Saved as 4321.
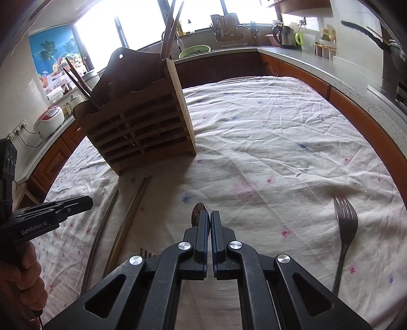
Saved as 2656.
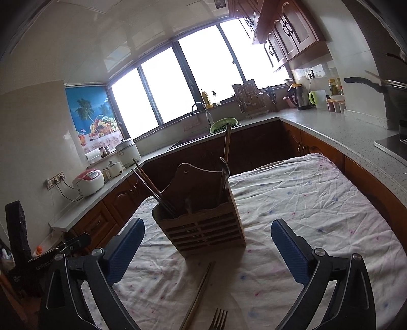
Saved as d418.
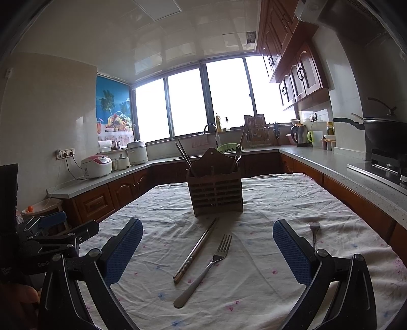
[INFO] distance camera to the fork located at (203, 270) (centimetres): 23.0
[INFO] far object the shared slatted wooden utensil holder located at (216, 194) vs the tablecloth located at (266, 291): shared slatted wooden utensil holder
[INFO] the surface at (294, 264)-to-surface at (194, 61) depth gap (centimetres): 196.1
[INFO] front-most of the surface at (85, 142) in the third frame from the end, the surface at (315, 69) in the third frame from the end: surface at (315, 69) in the third frame from the end
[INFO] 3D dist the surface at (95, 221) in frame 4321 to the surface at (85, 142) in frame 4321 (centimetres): 38.3
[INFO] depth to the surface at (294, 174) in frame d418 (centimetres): 68.1
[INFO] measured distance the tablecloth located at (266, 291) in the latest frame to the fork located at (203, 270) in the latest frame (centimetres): 11.3
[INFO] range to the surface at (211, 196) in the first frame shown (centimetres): 17.1
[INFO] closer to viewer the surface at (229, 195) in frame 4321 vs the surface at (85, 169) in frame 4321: surface at (229, 195) in frame 4321
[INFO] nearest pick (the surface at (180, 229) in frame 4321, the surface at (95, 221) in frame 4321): surface at (180, 229) in frame 4321
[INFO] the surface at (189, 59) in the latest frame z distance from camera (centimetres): 198.0
